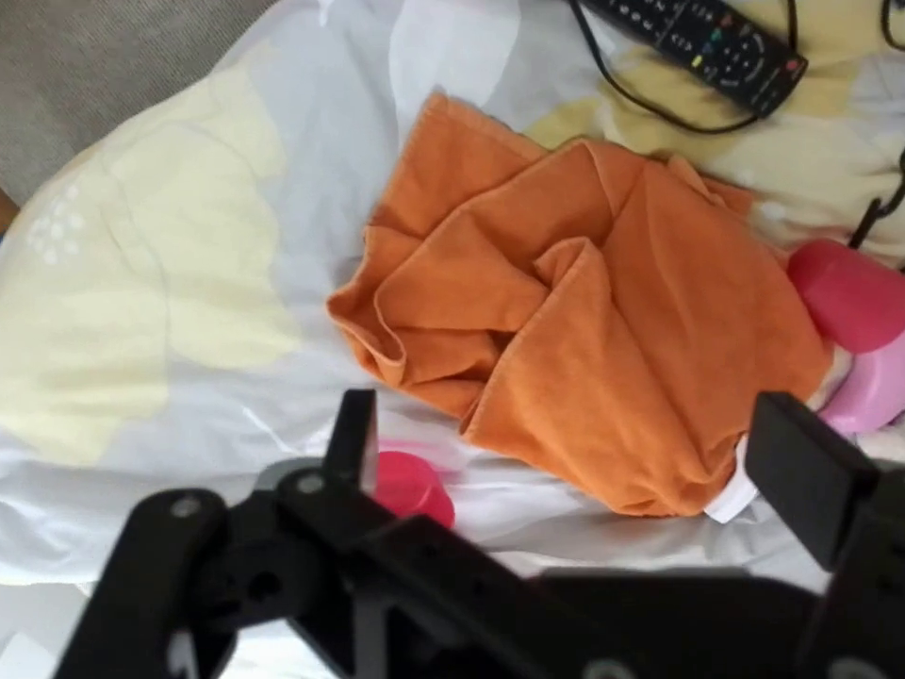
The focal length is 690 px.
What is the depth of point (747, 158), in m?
0.56
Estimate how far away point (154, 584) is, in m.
0.09
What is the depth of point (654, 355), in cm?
54.2
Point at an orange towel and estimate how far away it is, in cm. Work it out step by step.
Location: (605, 311)
Endpoints: (516, 459), (666, 157)
Size in pixels = √((666 - 516)² + (459 - 157)²) = 337 px
True size ≈ 28.3 cm
Depth = focal length · true size / size in pixels = 690 · 28.3 / 337 = 57.9 cm
